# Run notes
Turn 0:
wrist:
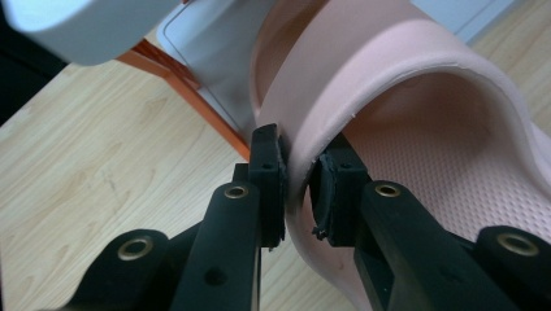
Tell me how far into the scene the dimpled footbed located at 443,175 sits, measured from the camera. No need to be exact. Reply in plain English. About 146 mm from the camera.
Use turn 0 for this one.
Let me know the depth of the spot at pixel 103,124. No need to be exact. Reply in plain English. The camera is 309 mm from the spot at pixel 103,124.
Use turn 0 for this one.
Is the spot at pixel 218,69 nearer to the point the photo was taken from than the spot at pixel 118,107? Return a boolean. True
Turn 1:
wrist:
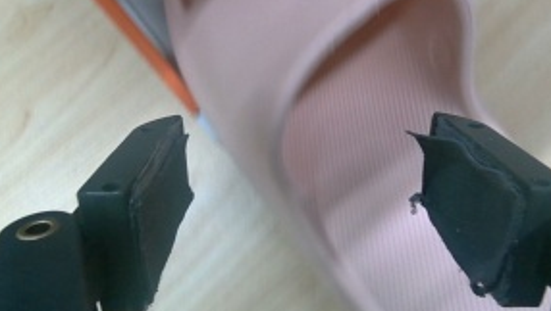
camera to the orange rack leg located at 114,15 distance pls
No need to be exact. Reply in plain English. That's 182 mm.
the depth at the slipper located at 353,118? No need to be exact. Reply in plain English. The slipper located at 353,118 sits about 204 mm away.
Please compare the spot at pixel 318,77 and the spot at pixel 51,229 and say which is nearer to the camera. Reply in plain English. the spot at pixel 51,229
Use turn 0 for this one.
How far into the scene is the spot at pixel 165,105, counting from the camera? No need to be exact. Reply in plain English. I'd say 284 mm.
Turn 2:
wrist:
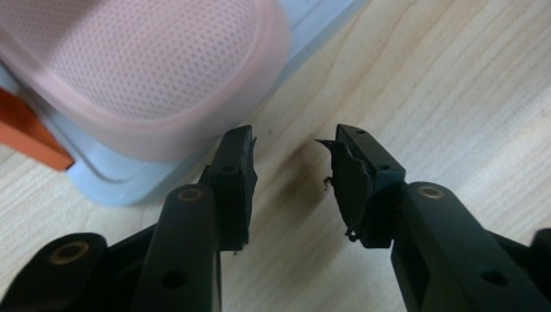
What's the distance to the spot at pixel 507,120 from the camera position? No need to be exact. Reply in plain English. Close to 123 mm.
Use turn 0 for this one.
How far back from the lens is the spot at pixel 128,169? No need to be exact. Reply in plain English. Approximately 275 mm.
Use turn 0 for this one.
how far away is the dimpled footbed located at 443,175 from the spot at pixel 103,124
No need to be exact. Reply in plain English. I get 325 mm.
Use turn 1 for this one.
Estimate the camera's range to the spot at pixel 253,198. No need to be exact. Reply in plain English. Roughly 204 mm from the viewpoint.
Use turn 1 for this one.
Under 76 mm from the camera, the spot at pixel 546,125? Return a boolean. False
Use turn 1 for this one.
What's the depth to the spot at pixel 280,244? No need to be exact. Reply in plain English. It's roughly 195 mm from the lens.
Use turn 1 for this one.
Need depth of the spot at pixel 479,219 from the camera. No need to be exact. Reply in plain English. About 86 mm.
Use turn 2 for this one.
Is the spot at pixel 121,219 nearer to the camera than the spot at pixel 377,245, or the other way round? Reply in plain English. The spot at pixel 377,245 is closer.
